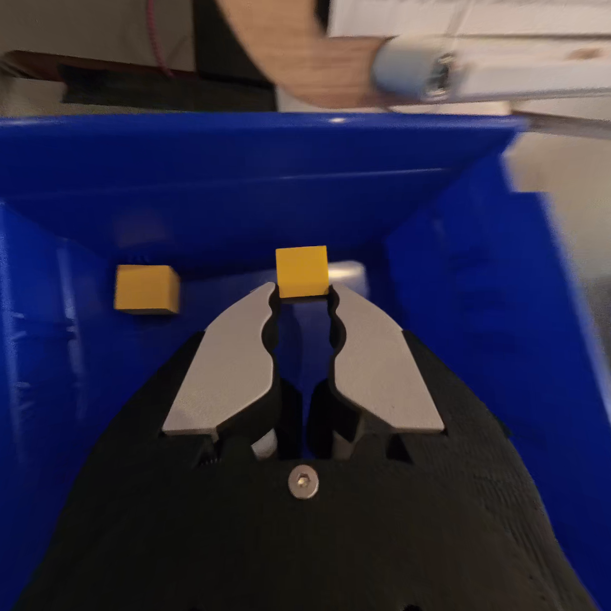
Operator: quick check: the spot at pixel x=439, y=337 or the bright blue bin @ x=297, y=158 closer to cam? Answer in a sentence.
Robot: In the depth comparison of the spot at pixel x=439, y=337 and the bright blue bin @ x=297, y=158, the closer one is the bright blue bin @ x=297, y=158.
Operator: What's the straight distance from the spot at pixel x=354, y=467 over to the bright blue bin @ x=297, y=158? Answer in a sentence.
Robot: From the spot at pixel x=354, y=467 to the bright blue bin @ x=297, y=158 it is 10.5 centimetres.
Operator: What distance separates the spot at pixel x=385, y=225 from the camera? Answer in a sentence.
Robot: The picture puts the spot at pixel x=385, y=225 at a depth of 17.6 centimetres.
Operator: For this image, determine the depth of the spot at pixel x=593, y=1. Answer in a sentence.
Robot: From the lens, the spot at pixel x=593, y=1 is about 10.5 centimetres away.
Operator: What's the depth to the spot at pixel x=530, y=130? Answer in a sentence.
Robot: The camera sees the spot at pixel x=530, y=130 at a depth of 26.0 centimetres.
